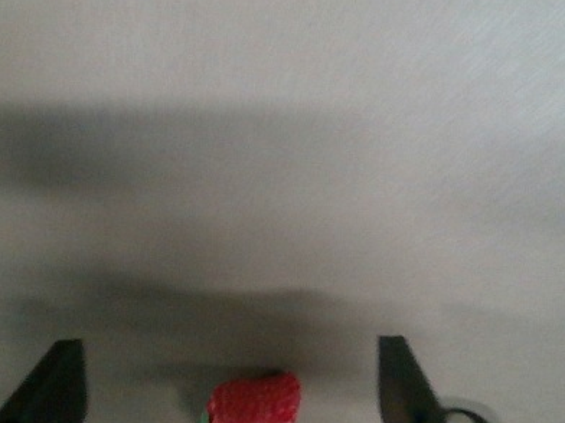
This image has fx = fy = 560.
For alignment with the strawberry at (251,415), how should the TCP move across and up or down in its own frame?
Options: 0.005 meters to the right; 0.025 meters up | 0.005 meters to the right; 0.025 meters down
0.005 meters to the right; 0.025 meters down
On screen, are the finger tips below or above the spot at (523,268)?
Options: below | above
below
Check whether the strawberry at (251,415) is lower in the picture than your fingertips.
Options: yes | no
yes
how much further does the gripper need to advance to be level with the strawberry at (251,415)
0.009 meters
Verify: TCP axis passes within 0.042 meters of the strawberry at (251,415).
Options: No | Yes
Yes
